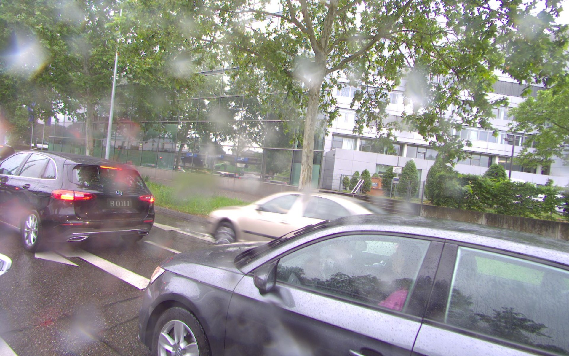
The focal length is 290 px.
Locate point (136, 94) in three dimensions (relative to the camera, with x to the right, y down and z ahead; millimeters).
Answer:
(-8705, -5121, 17065)

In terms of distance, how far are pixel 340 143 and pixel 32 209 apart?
1848 inches

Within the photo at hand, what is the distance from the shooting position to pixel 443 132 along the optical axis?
8.51 m

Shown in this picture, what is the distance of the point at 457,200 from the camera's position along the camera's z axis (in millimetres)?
15554

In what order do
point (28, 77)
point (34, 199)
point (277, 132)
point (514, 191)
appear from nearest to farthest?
1. point (34, 199)
2. point (514, 191)
3. point (28, 77)
4. point (277, 132)

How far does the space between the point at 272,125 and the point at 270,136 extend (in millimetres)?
2869

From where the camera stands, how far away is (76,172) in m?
4.54

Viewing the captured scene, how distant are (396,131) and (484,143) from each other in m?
42.9

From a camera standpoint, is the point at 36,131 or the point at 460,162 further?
the point at 36,131

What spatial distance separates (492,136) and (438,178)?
809 centimetres

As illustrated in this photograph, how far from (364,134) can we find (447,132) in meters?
4.22

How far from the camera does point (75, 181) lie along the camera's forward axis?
4.55m

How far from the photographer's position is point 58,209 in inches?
170

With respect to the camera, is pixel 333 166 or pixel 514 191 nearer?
pixel 514 191

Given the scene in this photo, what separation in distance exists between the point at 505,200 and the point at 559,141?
47.0 ft

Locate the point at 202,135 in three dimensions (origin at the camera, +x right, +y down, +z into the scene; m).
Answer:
(-10.79, -6.34, 37.96)

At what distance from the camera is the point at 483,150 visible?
45.3 meters

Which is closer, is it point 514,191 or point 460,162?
point 460,162

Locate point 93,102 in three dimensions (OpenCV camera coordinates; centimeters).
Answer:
(-1132, -473, 1725)

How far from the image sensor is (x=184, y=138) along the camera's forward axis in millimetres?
37133

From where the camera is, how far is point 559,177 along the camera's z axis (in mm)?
39916

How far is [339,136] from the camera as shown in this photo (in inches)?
1768

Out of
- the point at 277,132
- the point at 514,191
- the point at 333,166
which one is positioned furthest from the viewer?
the point at 333,166
